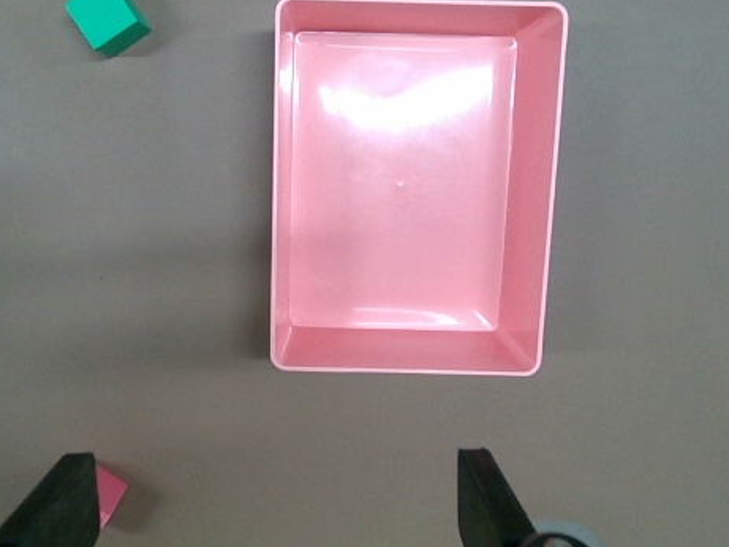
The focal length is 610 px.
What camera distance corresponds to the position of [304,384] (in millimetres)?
662

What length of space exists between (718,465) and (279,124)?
60.5 centimetres

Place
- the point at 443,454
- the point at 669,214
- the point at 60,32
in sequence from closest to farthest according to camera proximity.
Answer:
1. the point at 60,32
2. the point at 669,214
3. the point at 443,454

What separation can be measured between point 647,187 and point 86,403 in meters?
0.633

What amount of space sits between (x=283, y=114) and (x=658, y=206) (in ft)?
1.288

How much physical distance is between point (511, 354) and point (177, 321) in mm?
339

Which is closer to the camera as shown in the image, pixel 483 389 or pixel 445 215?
pixel 445 215

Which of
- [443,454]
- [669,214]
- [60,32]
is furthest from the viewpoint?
[443,454]

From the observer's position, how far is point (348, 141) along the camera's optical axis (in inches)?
23.98

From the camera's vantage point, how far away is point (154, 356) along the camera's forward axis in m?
0.645

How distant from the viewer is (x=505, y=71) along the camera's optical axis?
0.602 m

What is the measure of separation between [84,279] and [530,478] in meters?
0.529

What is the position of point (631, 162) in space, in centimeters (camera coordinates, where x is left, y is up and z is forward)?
(-26.9, 11.3, 63.1)

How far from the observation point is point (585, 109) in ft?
2.023

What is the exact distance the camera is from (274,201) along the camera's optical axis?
0.519 meters

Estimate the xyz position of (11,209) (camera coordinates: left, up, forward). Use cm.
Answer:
(36.4, 6.6, 60.0)

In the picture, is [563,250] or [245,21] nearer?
[245,21]

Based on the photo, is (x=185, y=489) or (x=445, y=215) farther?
(x=185, y=489)

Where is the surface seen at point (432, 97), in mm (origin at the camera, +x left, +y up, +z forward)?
(-67, 175, 604)

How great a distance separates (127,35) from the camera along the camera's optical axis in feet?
1.786

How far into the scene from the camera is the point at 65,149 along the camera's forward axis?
0.591m

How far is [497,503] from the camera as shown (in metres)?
0.126

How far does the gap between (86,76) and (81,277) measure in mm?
206
